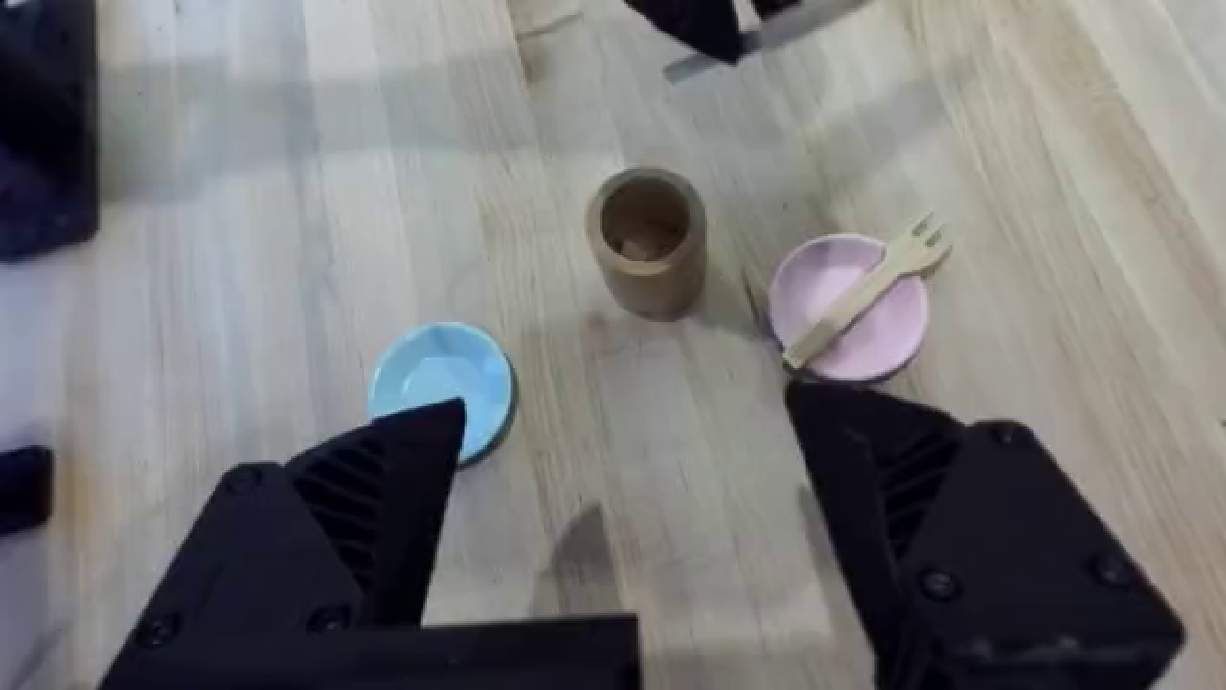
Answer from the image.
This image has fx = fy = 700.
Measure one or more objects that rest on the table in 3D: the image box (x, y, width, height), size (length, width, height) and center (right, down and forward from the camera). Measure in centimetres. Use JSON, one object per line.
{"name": "brown wooden cup", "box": [586, 167, 121, 153], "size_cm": [6.4, 5.5, 5.8], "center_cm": [2.1, -4.8, 36.1]}

